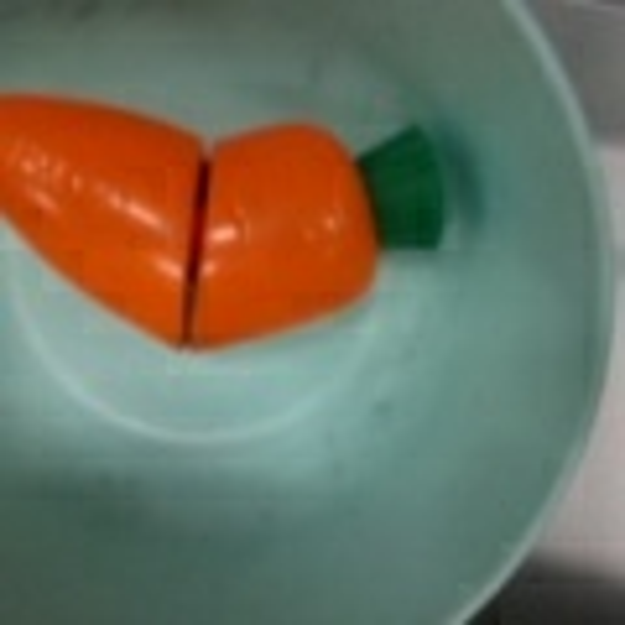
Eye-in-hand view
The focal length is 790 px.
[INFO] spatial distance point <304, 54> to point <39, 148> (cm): 5
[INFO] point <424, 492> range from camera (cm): 14
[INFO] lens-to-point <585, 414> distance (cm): 11
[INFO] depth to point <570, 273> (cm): 12
